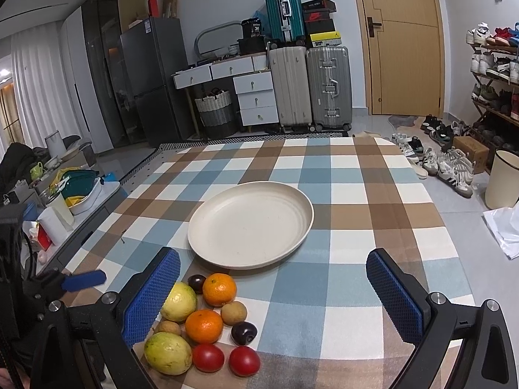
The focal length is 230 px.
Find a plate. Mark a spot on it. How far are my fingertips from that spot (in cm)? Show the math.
Where the fingertips would meet: pixel (275, 250), depth: about 12.9 cm
Plate: pixel (253, 224), depth: about 35.9 cm
Forward = object depth - fingertip depth = 35.9 - 12.9 = 23.0 cm
Right of the fingertips: about -3.3 cm
Down from the fingertips: about 2.1 cm
Total distance = sqrt(forward^2 + right^2 + down^2) = sqrt(23.0^2 + (-3.3)^2 + 2.1^2) = 23.3 cm
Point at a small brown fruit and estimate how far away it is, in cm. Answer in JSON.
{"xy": [232, 312], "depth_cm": 21.2}
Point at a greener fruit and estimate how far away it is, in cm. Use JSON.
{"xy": [167, 352], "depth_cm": 15.2}
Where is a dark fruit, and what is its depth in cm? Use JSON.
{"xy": [245, 332], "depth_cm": 19.3}
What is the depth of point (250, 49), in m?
1.665
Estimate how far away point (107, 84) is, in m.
2.042
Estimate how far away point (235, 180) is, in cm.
49.7
